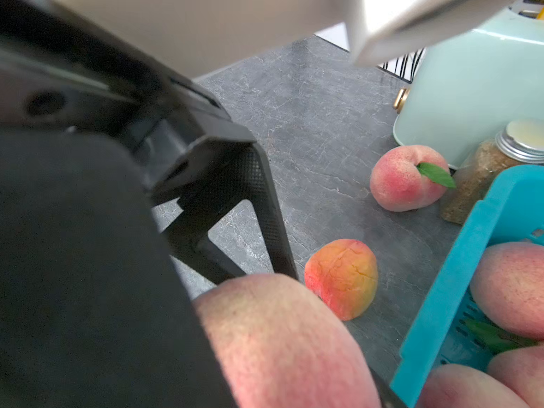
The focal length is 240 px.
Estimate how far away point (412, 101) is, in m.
0.31
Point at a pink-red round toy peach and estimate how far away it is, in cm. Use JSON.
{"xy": [404, 190], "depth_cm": 26.2}
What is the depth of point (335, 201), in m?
0.33
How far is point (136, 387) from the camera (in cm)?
2.0
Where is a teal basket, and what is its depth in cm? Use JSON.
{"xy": [528, 216], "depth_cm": 21.1}
